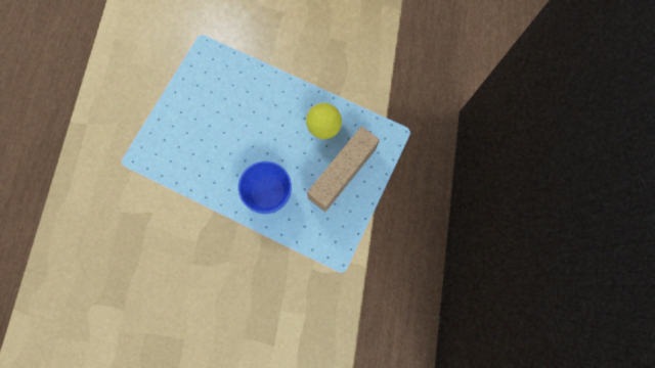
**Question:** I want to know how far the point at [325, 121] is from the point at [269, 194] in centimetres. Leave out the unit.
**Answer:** 14.9

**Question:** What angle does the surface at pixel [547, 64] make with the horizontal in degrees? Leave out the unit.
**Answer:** 90

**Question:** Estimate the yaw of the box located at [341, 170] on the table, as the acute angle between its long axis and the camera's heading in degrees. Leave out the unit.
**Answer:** 35

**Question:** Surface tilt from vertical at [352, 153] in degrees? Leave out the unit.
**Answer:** 90

